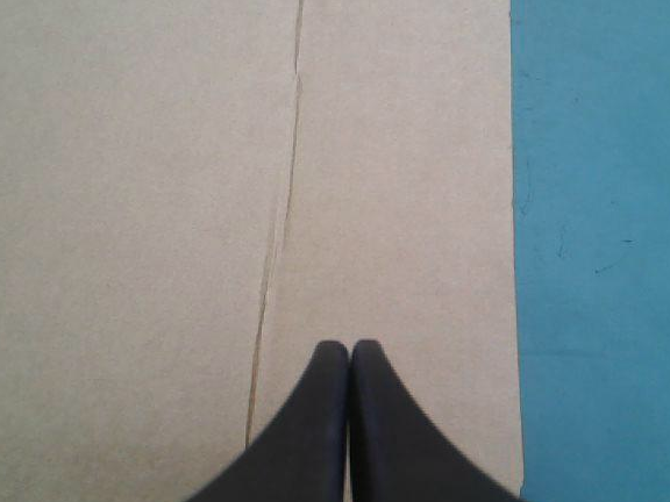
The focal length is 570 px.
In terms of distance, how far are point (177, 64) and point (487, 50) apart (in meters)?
0.147

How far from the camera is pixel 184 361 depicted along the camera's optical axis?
0.229 metres

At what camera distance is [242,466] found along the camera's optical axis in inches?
2.97

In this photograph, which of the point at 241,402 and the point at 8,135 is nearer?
the point at 241,402

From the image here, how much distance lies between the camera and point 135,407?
0.737 feet

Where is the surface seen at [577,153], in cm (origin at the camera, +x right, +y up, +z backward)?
(10.6, 4.3, -25.1)

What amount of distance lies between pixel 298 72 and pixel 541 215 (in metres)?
0.128

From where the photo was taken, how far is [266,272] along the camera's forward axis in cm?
23.9

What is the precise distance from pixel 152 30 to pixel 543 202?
200mm

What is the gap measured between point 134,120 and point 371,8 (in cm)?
12.5

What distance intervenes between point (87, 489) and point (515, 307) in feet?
0.577

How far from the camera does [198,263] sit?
0.242 meters

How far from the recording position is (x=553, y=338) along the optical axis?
0.227m

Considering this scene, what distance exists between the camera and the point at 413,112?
0.259 meters

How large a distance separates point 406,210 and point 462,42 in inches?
3.55

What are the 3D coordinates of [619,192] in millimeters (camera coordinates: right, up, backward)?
(121, 25, -244)

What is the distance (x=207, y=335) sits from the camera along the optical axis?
232 millimetres

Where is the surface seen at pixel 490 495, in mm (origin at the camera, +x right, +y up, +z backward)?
(18, -28, -68)

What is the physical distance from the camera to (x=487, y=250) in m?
0.239

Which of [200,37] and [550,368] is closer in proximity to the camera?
[550,368]

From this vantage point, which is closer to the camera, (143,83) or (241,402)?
(241,402)
